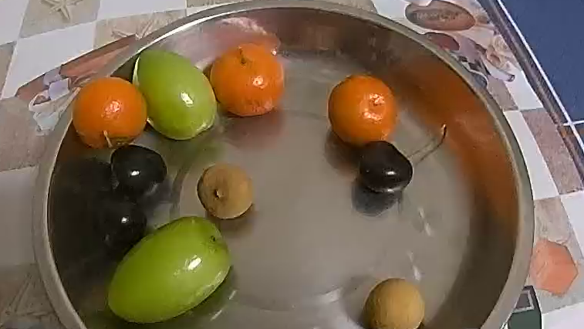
### If the arm picks up the large green fruit at (x=167, y=270) and sets it down on the dark cherry at (x=383, y=168), is its sideways motion in the image leftward?
no

### If a hook dragged the large green fruit at (x=167, y=270) horizontally until it reached the nearer side edge of the picture, would it move right or left?
left

